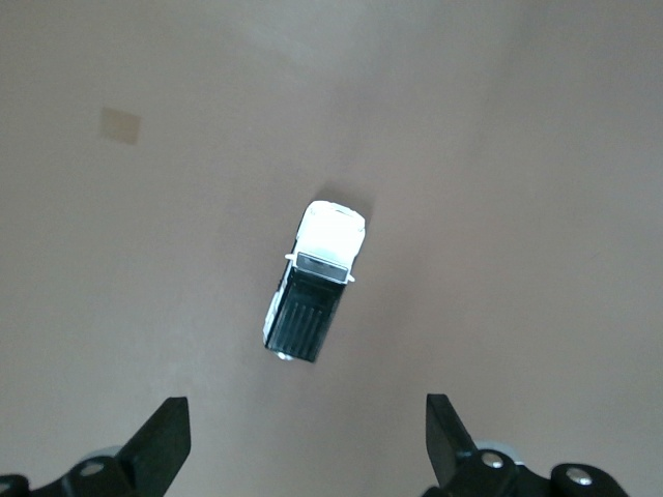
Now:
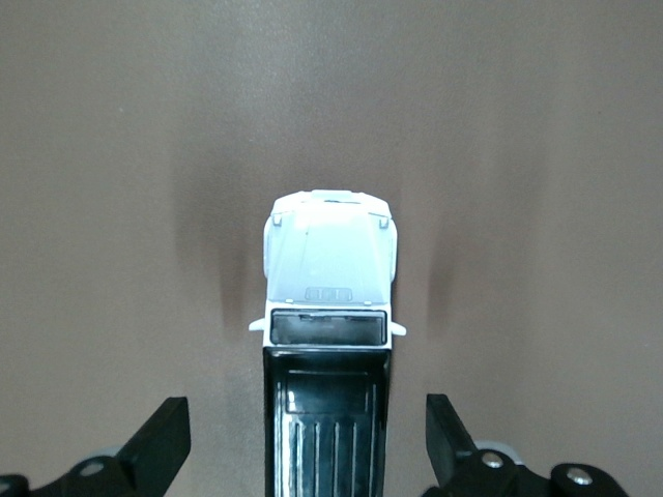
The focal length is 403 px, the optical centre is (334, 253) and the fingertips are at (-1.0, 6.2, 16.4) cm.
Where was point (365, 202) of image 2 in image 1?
[354, 216]
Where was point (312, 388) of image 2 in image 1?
[307, 290]
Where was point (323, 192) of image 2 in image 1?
[336, 205]
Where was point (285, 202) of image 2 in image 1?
[317, 204]
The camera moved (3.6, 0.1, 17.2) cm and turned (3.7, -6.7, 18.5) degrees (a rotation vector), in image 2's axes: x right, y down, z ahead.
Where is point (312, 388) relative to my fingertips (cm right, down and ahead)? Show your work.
Match in image 1: (307, 290)
Lens distortion: small
Without the rotation = (307, 290) rotated by (-3.7, 6.7, -18.5) degrees = (371, 315)
Parallax in y = 315 - 388 = -73 px
Pixels from centre = 315 - 253 = 62 px
Depth = (focal length × move down - pixels from centre × move ahead) / parallax = (403 × 0.1 - 62 × 17.2) / (-73) = (40.3 - 1066.4) / (-73) = -1026.1 / (-73) = 14.1 cm
Right of the camera = (x - centre x) × depth / focal length = (312 - 334) × 14.1 / 403 = -0.8 cm
Down from the camera = (y - centre y) × depth / focal length = (388 - 253) × 14.1 / 403 = 4.7 cm
From the fingertips = (right, down, depth) - fingertips = (-0.8, 4.7, 14.1) - (-1.0, 6.2, 16.4) = (0.2, -1.5, -2.3) cm
Would closing now pinch that exact spot? maybe
